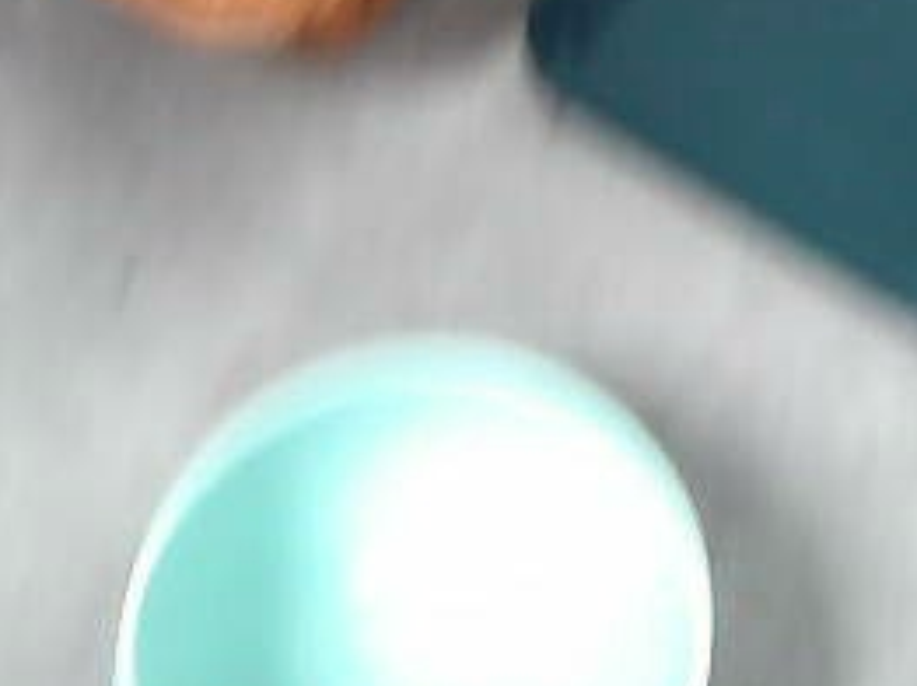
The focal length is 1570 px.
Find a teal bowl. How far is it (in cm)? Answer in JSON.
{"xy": [418, 589], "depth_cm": 37.2}
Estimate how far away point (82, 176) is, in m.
0.436
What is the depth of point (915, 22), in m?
0.393
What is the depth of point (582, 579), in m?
0.358
